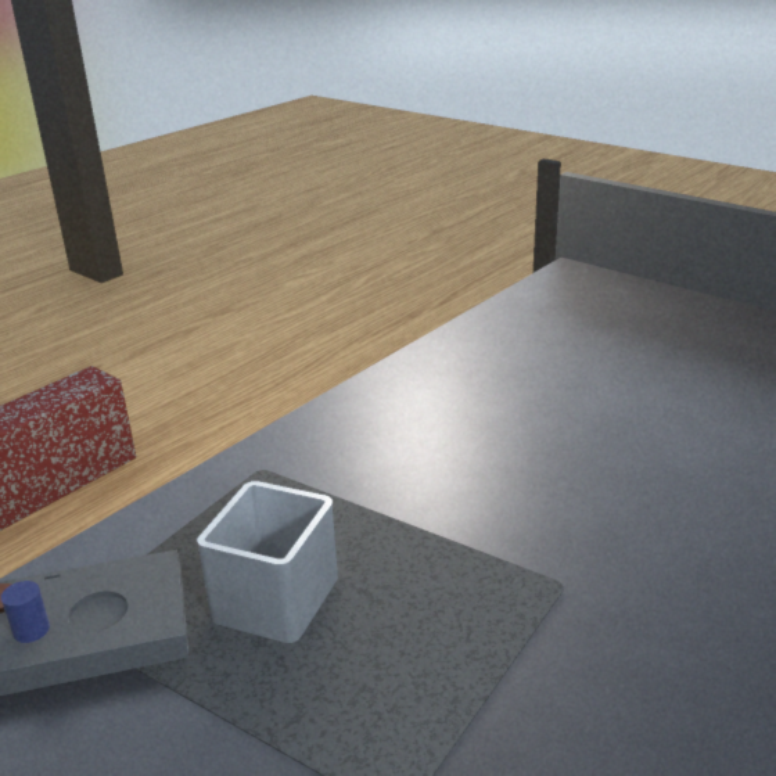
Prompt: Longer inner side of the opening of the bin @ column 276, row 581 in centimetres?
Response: 9.1

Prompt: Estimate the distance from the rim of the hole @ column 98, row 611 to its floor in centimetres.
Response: 0.6

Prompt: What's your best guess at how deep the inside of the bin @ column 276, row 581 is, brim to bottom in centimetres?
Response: 8.6

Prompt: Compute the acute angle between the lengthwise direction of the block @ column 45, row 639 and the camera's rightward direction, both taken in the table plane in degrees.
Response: 14

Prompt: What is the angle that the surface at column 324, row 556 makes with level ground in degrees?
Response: 90

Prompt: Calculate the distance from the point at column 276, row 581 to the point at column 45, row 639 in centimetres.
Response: 21.2

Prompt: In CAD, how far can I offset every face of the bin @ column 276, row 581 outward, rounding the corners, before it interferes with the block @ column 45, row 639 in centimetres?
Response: 2.3

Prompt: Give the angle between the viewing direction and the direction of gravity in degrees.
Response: 60

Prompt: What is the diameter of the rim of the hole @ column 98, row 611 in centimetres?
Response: 5.3

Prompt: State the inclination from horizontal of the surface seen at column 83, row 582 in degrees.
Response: 0

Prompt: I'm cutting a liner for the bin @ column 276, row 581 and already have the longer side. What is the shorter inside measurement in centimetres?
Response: 8.0

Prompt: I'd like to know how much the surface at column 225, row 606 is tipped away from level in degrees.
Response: 90

